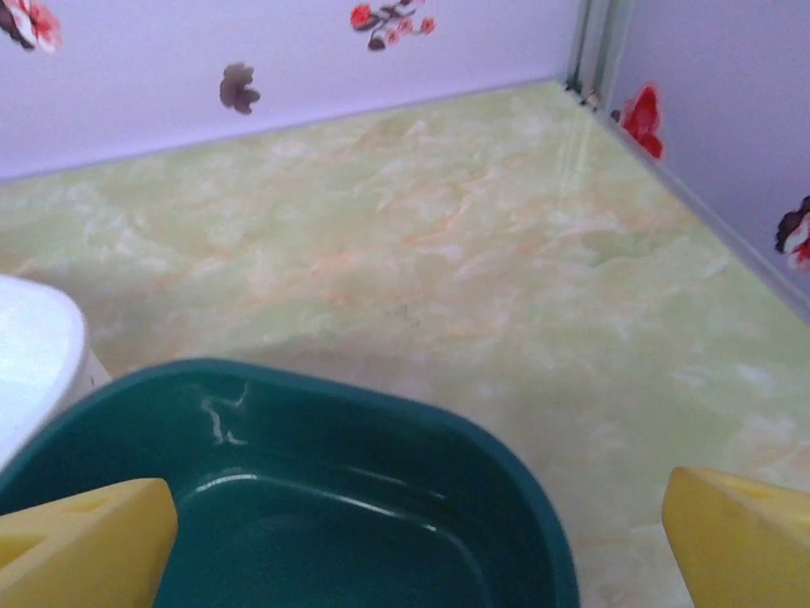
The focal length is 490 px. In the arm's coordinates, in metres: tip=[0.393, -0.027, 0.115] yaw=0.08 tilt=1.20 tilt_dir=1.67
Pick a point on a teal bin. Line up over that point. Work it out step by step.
Teal bin: pixel (327, 494)
Going straight down, the gripper lands: below the image
Gap right in the image ≈ -0.042 m
Gap up in the image ≈ 0.043 m
Image right, in the arm's axes = (cos(yaw), sin(yaw)) = (cos(0.08), sin(0.08)) = (0.997, 0.080)
Image up, in the arm's axes = (-sin(yaw), cos(yaw)) = (-0.080, 0.997)
Move = gap right × image right + gap up × image up = -0.042 × (0.997, 0.080) + 0.043 × (-0.080, 0.997) = (-0.045, 0.040) m
New position = tip + move = (0.393, -0.027) + (-0.045, 0.040) = (0.348, 0.013) m
Distance to move = √((-0.045)² + 0.040²) = 0.060 m
Already lined up (within 0.02 m)? 0.060 ≥ 0.02, so no
